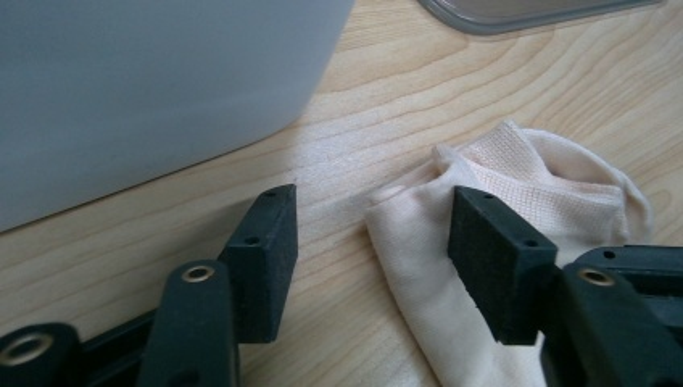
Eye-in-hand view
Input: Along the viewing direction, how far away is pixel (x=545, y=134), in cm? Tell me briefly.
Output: It's roughly 11.9cm from the lens.
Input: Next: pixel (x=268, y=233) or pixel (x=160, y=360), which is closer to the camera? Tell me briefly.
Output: That's pixel (x=160, y=360).
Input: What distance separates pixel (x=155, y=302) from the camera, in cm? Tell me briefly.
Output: The camera is 9.1cm from pixel (x=155, y=302).
